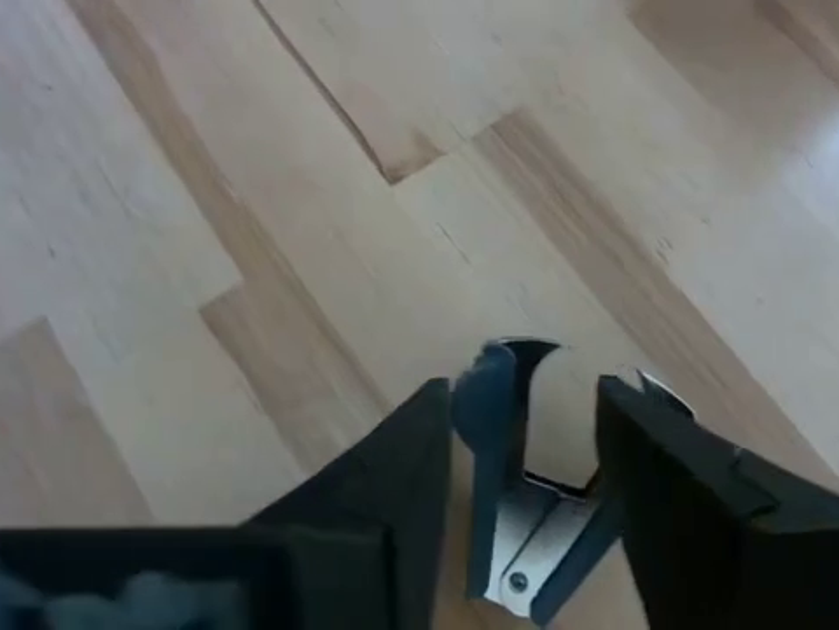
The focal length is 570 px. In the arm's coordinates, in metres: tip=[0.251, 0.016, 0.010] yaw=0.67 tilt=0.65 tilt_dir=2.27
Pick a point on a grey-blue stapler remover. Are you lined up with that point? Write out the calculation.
Grey-blue stapler remover: pixel (526, 473)
Where the gripper would land, going straight down: (531, 423)
Error right in the picture ≈ -0.001 m
Error up in the picture ≈ -0.011 m
Picture right, in the arm's axes = (cos(yaw), sin(yaw)) = (cos(0.67), sin(0.67)) = (0.784, 0.621)
Picture up, in the arm's axes = (-sin(yaw), cos(yaw)) = (-0.621, 0.784)
Move = error right * picture right + error up * picture up = -0.001 * (0.784, 0.621) + (-0.011) * (-0.621, 0.784) = (0.006, -0.009) m
Target = tip + move = (0.251, 0.016) + (0.006, -0.009) = (0.257, 0.007) m
Length of the move = sqrt(0.006^2 + (-0.009)^2) = 0.011 m
Lined up (within 0.02 m)? 0.011 < 0.02, so yes
